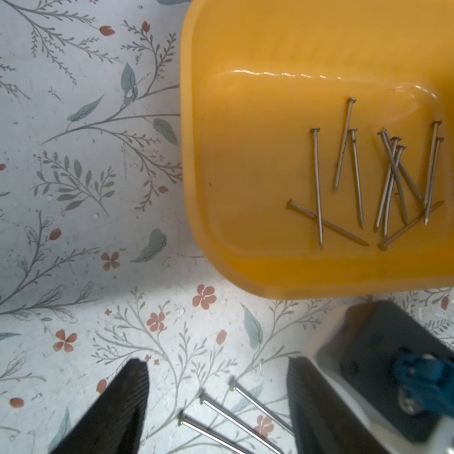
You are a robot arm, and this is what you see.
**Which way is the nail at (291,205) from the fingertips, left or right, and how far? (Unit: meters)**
Probably 0.058 meters right.

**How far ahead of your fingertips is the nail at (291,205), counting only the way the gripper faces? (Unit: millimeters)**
Around 115 millimeters forward.

